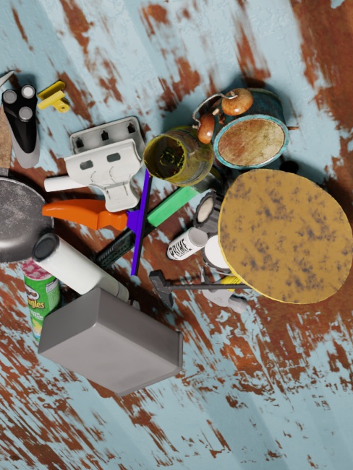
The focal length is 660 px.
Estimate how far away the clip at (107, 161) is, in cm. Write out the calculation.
Edge pixels: (113, 120), (113, 212)
Real span across the line of sight ≈ 14.9 cm
Span in the image = 212 − 120 = 92 px
Distance from the camera = focal length × real span / span in the image = 660 × 14.9 / 92 = 106.9 cm
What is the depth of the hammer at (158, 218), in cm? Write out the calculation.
Edge pixels: (95, 262), (220, 174)
Real span across the line of sight ≈ 28.0 cm
Span in the image = √((220 − 95)² + (262 − 174)²) = 153 px
Distance from the camera = focal length × real span / span in the image = 660 × 28.0 / 153 = 120.8 cm
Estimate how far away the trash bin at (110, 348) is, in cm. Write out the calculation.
Edge pixels: (52, 312), (174, 375)
Real span across the line of sight ≈ 27.3 cm
Span in the image = √((174 − 52)² + (375 − 312)²) = 137 px
Distance from the camera = focal length × real span / span in the image = 660 × 27.3 / 137 = 131.5 cm
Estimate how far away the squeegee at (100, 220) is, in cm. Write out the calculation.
Edge pixels: (42, 208), (147, 208)
Real span across the line of sight ≈ 18.8 cm
Span in the image = 147 − 42 = 105 px
Distance from the camera = focal length × real span / span in the image = 660 × 18.8 / 105 = 118.2 cm
